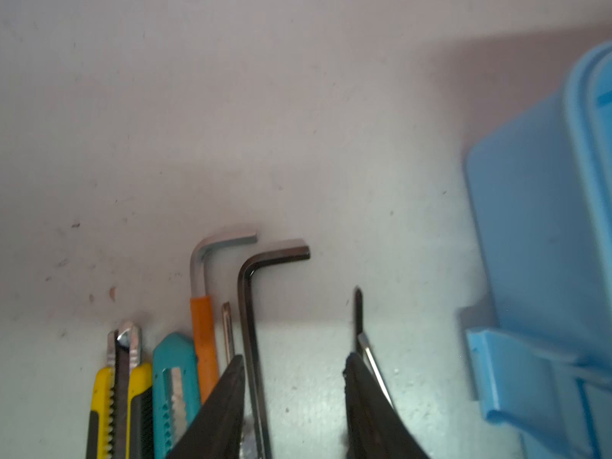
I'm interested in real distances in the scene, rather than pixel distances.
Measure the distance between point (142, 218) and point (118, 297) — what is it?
0.047m

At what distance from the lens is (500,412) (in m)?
0.149

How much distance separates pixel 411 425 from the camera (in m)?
0.156

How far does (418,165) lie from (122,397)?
21.6 centimetres

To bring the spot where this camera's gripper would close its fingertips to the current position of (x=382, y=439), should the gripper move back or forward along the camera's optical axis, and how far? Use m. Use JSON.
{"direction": "back", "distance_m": 0.034}

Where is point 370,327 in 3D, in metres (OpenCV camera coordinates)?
(0.038, 0.056, 0.158)

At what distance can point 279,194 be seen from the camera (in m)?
0.160

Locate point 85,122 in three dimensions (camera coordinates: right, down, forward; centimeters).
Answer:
(-14.0, -6.3, 15.4)

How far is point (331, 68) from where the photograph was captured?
6.62 inches

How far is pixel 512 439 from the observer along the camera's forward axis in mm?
160

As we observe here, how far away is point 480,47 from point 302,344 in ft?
0.706

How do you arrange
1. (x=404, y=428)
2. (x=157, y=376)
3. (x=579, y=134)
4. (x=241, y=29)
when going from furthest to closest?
(x=241, y=29) > (x=157, y=376) > (x=579, y=134) > (x=404, y=428)

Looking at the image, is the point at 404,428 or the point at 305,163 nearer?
the point at 404,428

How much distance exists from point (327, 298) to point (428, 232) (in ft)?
0.243

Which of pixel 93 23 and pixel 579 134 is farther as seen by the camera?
pixel 93 23

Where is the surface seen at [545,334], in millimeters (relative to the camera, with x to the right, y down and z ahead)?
(114, 47, 129)

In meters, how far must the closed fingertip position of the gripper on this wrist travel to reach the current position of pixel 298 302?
0.062

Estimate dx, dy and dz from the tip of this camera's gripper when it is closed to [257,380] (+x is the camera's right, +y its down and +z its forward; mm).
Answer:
(-23, 33, 56)

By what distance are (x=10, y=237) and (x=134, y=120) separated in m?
0.099

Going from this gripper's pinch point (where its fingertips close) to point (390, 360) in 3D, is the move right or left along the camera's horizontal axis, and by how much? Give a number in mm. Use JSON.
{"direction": "right", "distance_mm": 56}

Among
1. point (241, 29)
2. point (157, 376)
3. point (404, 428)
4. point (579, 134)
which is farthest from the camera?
point (241, 29)

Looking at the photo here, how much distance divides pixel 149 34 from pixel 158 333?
0.179 metres

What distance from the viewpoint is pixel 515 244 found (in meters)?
0.137

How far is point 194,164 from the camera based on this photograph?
0.157 meters

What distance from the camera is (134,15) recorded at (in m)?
0.161

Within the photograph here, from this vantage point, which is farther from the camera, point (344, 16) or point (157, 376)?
point (344, 16)

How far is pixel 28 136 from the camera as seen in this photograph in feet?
0.496
